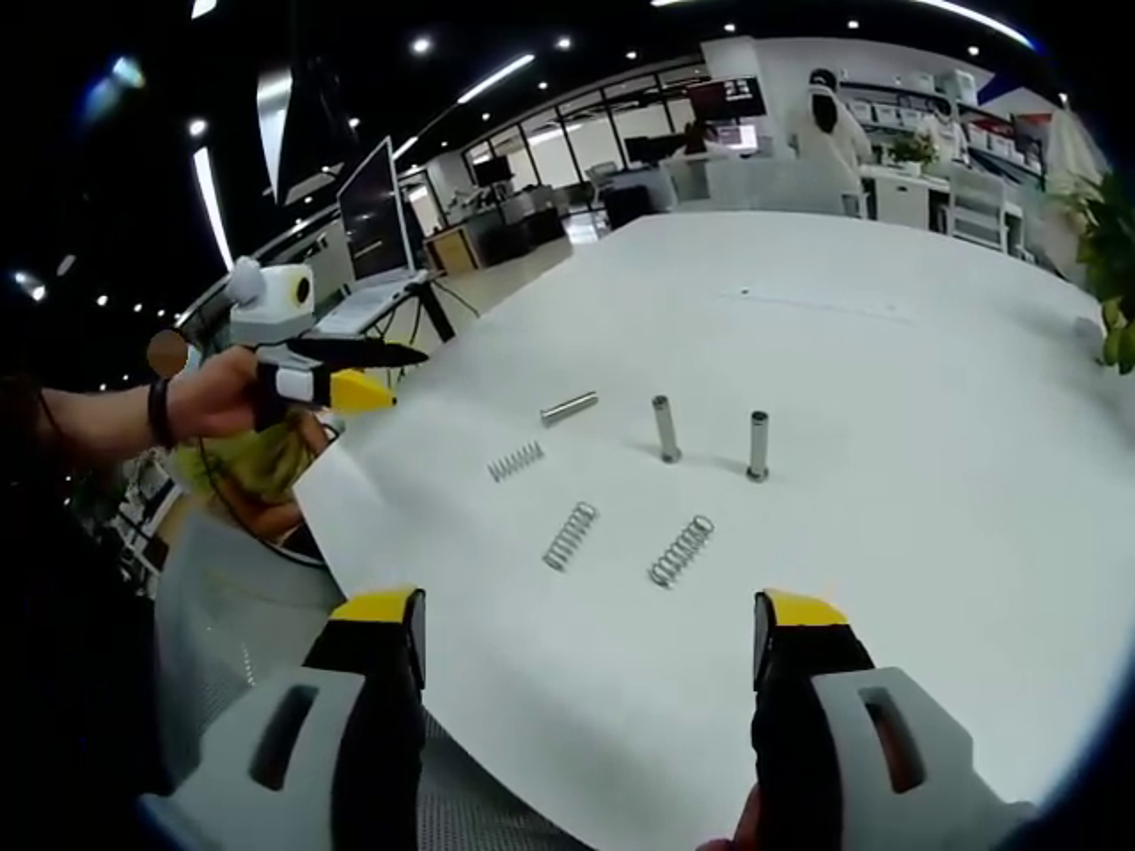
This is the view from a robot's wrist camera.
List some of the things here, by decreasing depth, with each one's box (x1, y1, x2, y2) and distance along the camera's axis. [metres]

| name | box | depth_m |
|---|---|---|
| white chair | [585, 161, 619, 199] | 4.446 |
| black computer monitor | [624, 133, 685, 165] | 4.108 |
| black computer monitor | [474, 158, 513, 188] | 4.036 |
| black computer monitor | [339, 138, 415, 284] | 0.488 |
| metal pin | [541, 392, 598, 427] | 0.378 |
| metal spring | [488, 441, 544, 482] | 0.348 |
| metal pin | [653, 395, 681, 463] | 0.290 |
| metal spring | [543, 502, 599, 571] | 0.272 |
| metal pin | [747, 411, 770, 482] | 0.251 |
| metal spring | [647, 514, 715, 589] | 0.228 |

